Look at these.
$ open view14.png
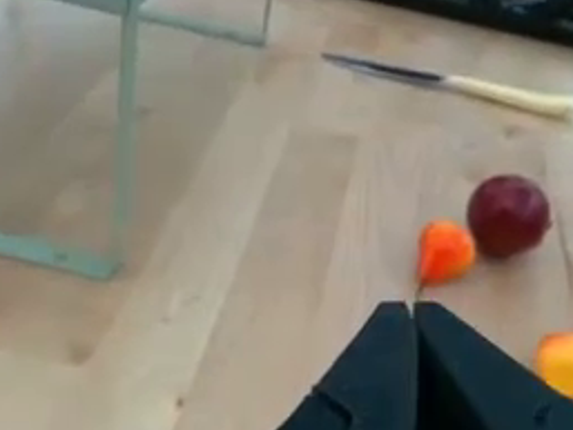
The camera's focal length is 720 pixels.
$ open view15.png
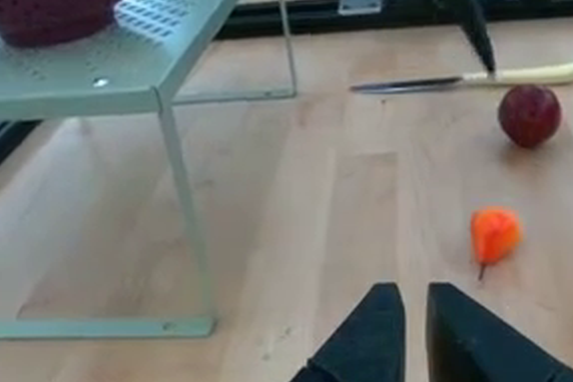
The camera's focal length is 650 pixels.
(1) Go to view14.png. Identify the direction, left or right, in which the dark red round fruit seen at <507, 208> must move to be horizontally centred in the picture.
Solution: Left
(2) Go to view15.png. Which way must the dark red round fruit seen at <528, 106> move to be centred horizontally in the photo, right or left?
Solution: Left
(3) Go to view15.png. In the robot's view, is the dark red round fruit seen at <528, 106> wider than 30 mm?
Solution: Yes
